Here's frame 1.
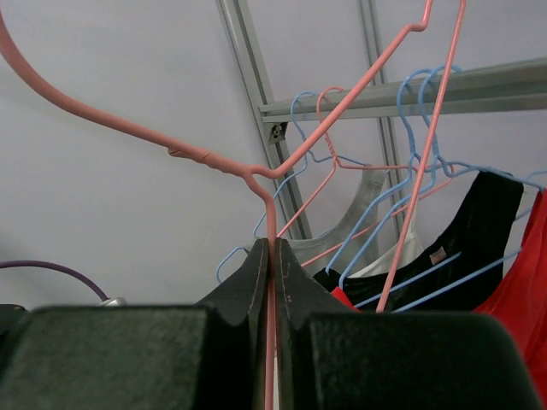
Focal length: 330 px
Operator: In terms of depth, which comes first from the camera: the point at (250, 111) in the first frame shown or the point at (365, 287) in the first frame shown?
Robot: the point at (365, 287) in the first frame shown
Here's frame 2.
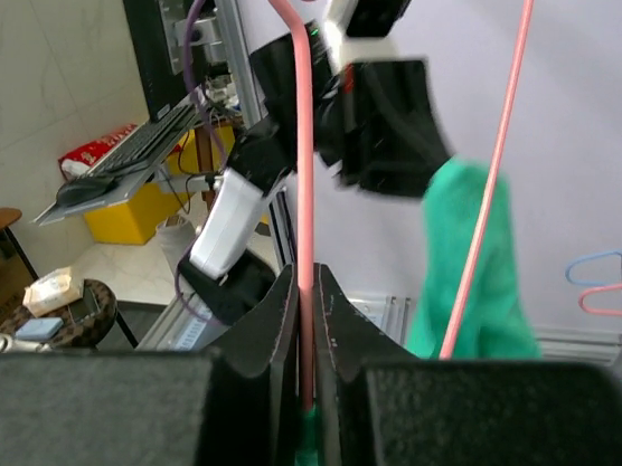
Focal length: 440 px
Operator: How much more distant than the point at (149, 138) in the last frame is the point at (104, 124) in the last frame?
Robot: 2.108m
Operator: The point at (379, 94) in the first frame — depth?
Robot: 0.341m
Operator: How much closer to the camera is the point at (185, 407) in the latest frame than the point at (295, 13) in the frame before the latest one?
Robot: 0.664m
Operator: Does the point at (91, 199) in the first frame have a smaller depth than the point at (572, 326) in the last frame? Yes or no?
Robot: yes
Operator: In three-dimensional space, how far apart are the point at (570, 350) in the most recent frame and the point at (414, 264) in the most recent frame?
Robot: 0.307m
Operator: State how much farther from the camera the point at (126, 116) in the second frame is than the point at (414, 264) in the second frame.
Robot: 2.266m
